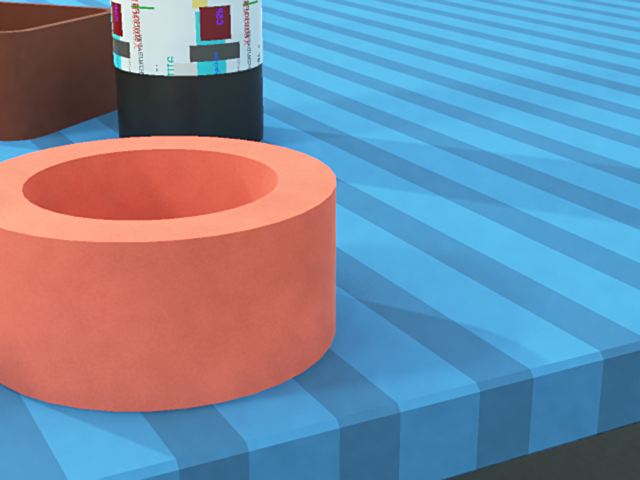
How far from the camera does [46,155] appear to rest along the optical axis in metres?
0.36

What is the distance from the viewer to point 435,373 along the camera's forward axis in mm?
317

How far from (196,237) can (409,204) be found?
0.662 feet

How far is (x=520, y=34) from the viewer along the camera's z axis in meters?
0.91

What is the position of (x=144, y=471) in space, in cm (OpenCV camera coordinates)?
(-4.3, 5.7, 26.8)

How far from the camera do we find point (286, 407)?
0.976ft

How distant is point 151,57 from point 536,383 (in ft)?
0.94

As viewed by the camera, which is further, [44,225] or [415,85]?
[415,85]

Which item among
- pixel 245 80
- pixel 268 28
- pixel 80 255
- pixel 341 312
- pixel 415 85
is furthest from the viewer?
pixel 268 28

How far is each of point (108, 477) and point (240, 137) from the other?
31.1cm

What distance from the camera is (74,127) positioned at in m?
0.60

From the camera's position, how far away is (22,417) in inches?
11.51

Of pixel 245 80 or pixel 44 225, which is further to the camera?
pixel 245 80

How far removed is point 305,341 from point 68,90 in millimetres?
332

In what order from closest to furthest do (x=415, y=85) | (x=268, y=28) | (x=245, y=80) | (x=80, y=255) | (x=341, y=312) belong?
(x=80, y=255) < (x=341, y=312) < (x=245, y=80) < (x=415, y=85) < (x=268, y=28)

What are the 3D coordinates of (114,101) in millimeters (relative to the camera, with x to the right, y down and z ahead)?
(-120, -81, 639)

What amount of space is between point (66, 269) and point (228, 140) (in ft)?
0.35

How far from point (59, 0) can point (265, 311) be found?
0.90m

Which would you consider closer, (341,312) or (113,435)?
(113,435)

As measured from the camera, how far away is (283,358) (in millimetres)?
307

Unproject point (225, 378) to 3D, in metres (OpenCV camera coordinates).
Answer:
(-0.026, 0.037, 0.297)

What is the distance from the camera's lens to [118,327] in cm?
28.5

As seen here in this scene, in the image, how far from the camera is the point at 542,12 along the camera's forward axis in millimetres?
1038
